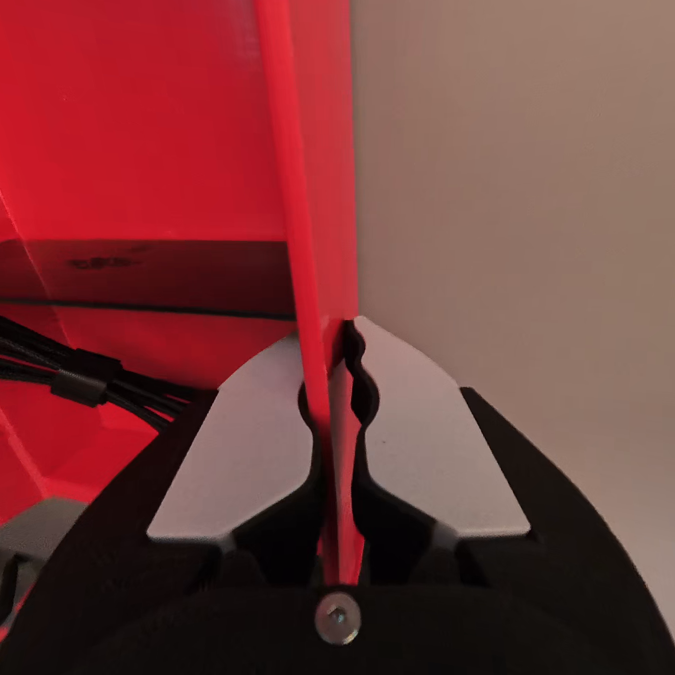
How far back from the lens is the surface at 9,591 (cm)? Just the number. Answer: 189.5
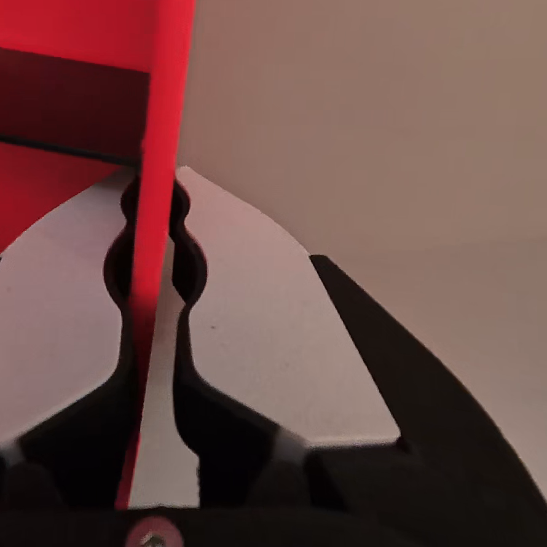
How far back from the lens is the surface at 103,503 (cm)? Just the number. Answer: 13.6
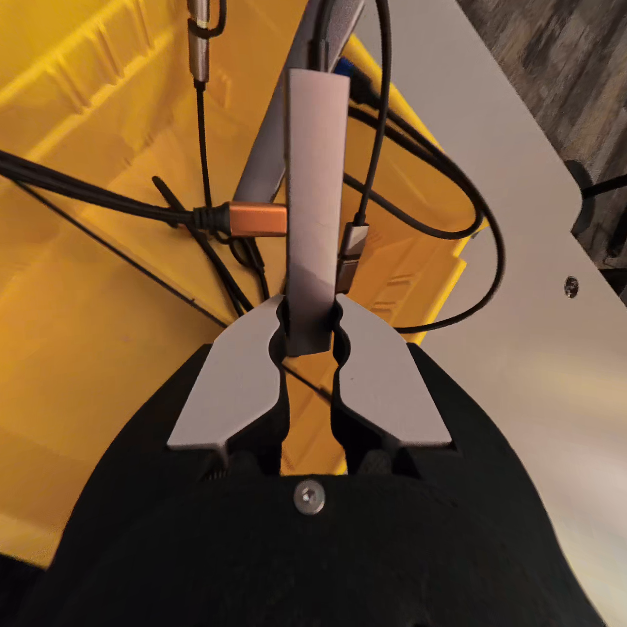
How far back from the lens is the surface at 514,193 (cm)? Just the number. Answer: 31.1
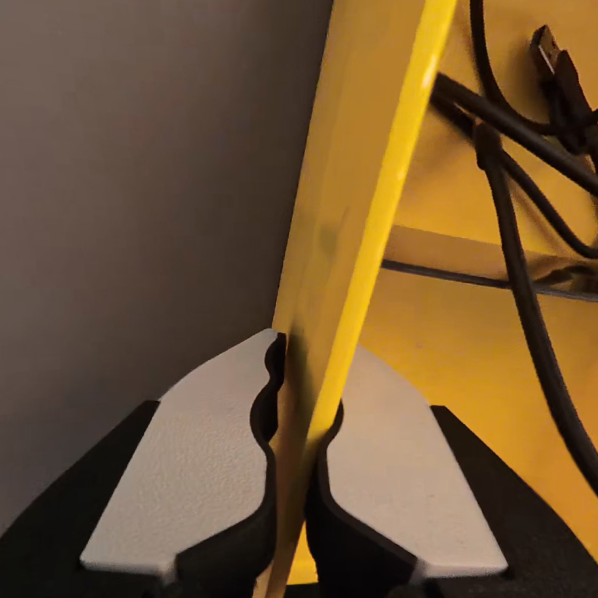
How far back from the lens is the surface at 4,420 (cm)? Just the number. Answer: 17.0
